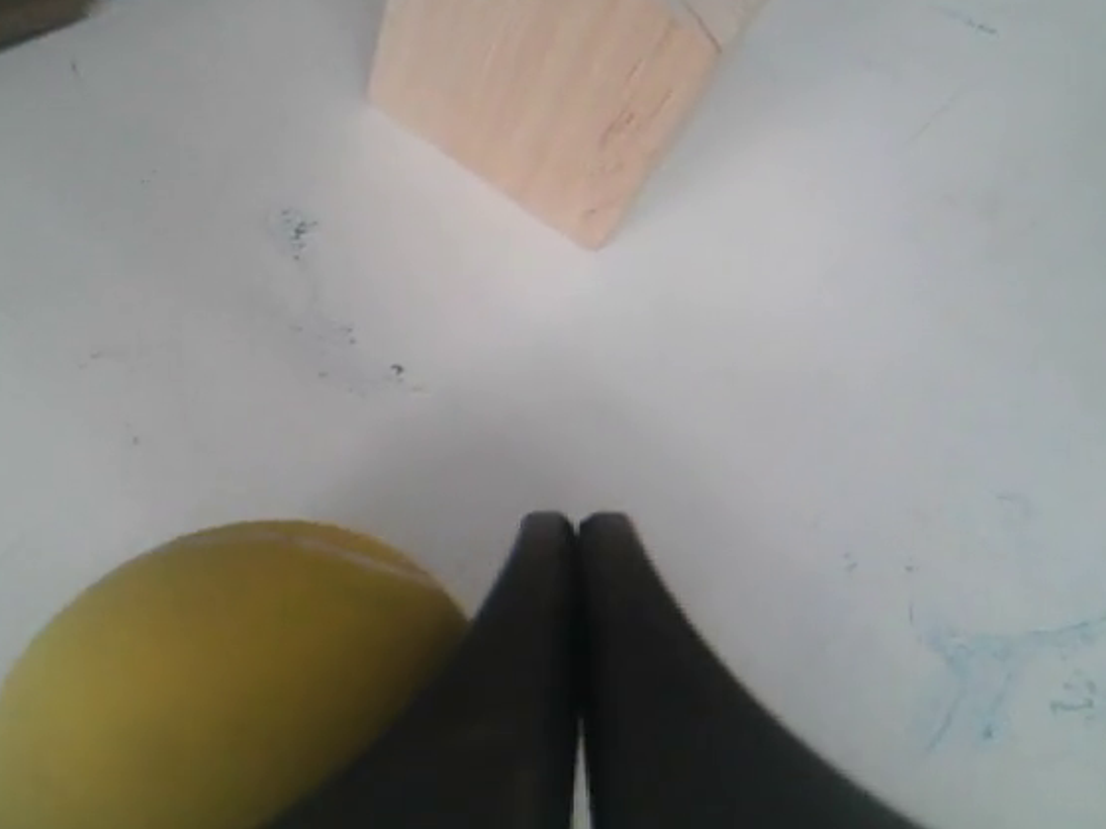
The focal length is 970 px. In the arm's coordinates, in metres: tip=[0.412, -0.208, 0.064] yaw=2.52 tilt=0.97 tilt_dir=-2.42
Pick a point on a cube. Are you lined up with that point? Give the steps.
Cube: at (564, 56)
Going straight down, the gripper lands at: (484, 669)
Offset right in the image ≈ 0.001 m
Offset up in the image ≈ 0.099 m
Image right, in the arm's axes = (cos(yaw), sin(yaw)) = (cos(2.52), sin(2.52)) = (-0.813, 0.582)
Image up, in the arm's axes = (-sin(yaw), cos(yaw)) = (-0.582, -0.813)
Move = offset right × image right + offset up × image up = 0.001 × (-0.813, 0.582) + 0.099 × (-0.582, -0.813) = (-0.058, -0.080) m
New position = tip + move = (0.412, -0.208) + (-0.058, -0.080) = (0.354, -0.288) m
Length of the move = √((-0.058)² + (-0.080)²) = 0.099 m
Lined up (within 0.02 m)? 0.099 ≥ 0.02, so no
